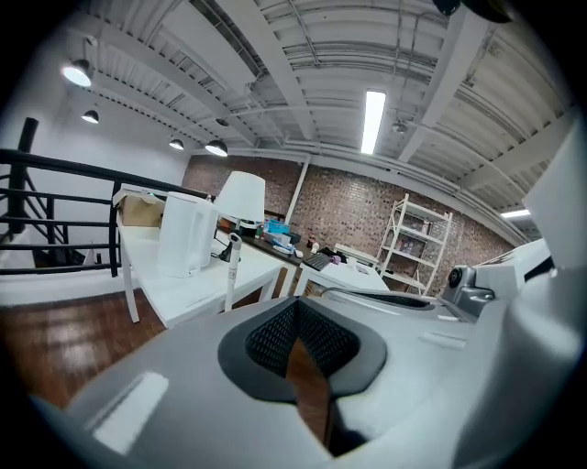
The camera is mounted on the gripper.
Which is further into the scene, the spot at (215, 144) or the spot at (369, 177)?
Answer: The spot at (369, 177).
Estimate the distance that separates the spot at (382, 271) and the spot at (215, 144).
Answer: 13.1ft.
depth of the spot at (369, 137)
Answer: 5.1ft.
